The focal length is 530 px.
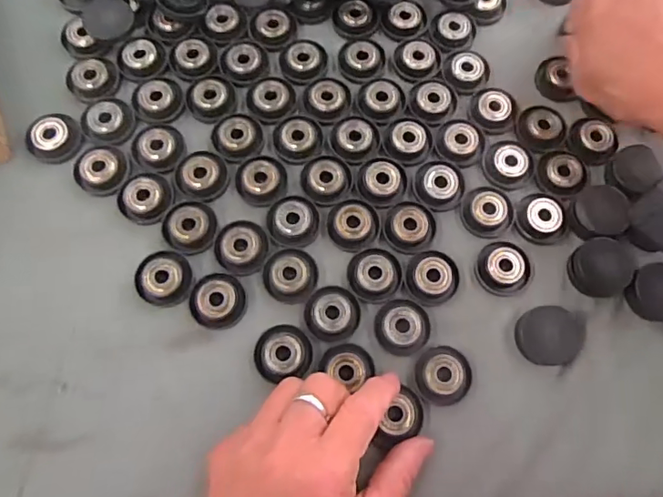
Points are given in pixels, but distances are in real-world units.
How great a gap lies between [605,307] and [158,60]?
1.063 feet

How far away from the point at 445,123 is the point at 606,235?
12.0cm

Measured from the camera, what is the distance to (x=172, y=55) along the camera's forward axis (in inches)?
13.99

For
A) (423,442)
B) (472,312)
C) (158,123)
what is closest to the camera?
(423,442)

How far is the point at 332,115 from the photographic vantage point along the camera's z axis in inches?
13.53

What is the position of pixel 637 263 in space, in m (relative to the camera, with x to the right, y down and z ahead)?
(0.185, 0.009, 0.308)

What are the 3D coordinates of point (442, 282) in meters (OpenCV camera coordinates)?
(0.065, 0.020, 0.304)

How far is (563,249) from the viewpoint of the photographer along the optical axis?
318 millimetres

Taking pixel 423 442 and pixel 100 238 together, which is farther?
pixel 100 238

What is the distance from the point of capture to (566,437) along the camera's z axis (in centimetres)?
28.5

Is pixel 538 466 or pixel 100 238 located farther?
pixel 100 238

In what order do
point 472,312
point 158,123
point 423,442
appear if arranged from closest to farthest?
point 423,442 < point 472,312 < point 158,123

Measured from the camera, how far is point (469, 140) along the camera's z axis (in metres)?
0.333

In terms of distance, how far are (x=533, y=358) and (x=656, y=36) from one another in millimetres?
182

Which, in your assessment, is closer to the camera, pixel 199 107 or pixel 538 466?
pixel 538 466

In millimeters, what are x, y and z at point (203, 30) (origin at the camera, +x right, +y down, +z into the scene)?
(-87, -148, 362)

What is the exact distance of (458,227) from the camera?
32.3 centimetres

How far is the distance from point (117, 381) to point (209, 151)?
147 millimetres

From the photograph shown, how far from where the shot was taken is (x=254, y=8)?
0.366 meters

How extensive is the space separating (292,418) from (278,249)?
4.08 inches

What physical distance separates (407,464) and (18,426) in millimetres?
208

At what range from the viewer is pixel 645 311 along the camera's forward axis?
0.301 metres

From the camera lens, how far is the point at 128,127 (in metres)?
0.341
